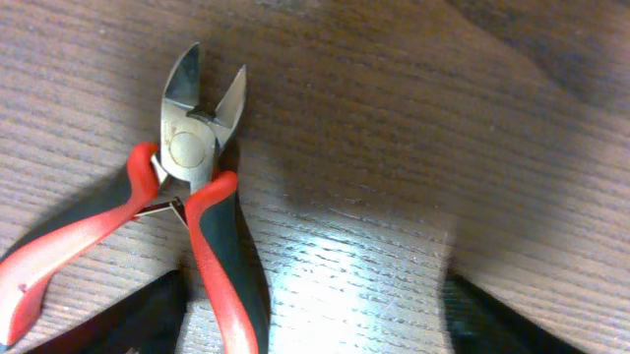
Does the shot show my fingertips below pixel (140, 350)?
No.

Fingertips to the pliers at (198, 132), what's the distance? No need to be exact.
6cm.

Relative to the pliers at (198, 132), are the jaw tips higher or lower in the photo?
Lower.

